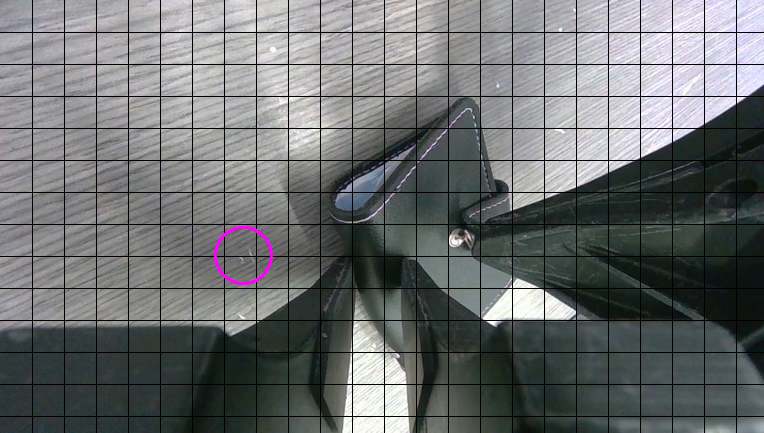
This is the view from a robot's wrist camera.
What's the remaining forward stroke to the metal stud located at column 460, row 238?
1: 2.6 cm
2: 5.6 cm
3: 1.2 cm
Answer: 3: 1.2 cm
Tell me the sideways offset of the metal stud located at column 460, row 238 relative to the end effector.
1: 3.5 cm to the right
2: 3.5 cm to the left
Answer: 1: 3.5 cm to the right
